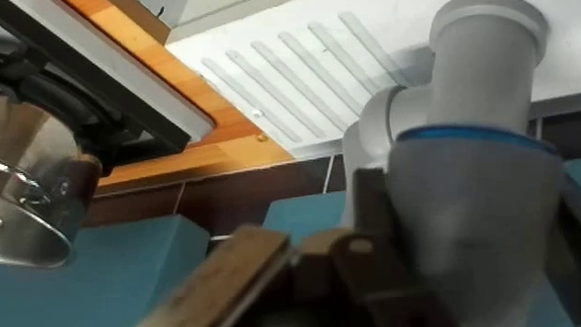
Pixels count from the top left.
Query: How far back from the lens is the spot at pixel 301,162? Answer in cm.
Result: 43.8 cm
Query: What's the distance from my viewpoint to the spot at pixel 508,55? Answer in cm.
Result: 26.7 cm
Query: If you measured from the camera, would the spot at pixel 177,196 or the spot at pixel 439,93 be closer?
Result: The spot at pixel 439,93
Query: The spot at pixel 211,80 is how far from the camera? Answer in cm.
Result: 38.3 cm
